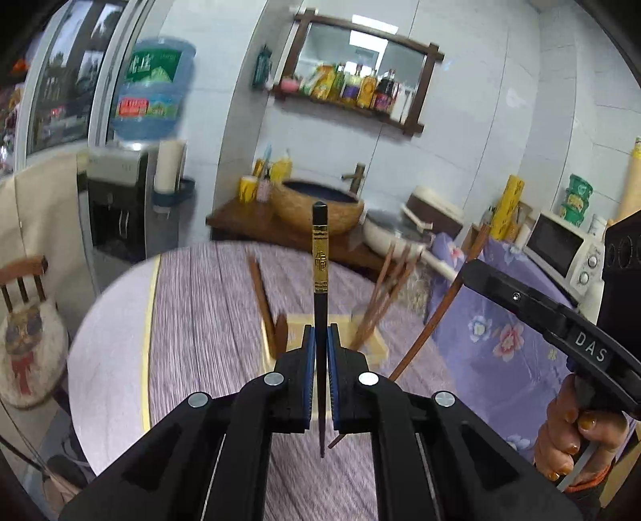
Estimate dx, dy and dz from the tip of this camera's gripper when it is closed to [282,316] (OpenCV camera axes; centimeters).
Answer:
(-4.2, 1.6, 12.9)

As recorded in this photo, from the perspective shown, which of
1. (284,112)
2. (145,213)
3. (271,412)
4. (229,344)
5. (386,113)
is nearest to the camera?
(271,412)

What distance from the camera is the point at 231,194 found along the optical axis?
40.79 inches

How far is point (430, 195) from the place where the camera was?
100.9 centimetres

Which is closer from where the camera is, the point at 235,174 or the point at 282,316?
the point at 282,316

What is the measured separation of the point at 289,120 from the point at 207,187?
551 mm

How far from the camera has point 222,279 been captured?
1.810ft

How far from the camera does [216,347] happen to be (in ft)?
1.262

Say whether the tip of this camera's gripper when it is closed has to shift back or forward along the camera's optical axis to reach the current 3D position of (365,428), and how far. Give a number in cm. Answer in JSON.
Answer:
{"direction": "back", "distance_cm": 6.4}

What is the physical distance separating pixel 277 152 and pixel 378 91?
0.592 metres

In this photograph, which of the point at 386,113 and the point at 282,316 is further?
the point at 386,113

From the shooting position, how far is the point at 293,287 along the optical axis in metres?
0.607

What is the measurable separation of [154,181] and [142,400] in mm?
679

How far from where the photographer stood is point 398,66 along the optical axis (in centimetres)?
88.2

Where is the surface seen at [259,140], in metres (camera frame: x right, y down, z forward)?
(-0.322, -0.663, 1.119)

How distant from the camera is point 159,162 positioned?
0.601m

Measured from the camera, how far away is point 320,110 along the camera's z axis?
103.6 centimetres

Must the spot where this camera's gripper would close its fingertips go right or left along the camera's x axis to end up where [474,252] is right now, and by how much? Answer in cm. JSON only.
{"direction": "right", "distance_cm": 9.6}

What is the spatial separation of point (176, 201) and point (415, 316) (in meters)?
0.843

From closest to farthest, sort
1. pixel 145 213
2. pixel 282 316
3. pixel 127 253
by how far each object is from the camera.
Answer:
pixel 282 316 → pixel 145 213 → pixel 127 253

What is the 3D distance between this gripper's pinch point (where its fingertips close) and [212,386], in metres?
0.291

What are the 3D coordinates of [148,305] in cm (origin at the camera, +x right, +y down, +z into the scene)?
(-34.8, 7.4, 40.1)

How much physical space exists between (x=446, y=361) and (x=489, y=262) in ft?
1.824

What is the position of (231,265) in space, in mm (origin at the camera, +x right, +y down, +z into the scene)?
(-234, -10, 611)

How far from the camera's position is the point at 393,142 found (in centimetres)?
108.8

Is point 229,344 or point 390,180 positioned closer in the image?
point 229,344

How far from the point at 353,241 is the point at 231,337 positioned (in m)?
0.681
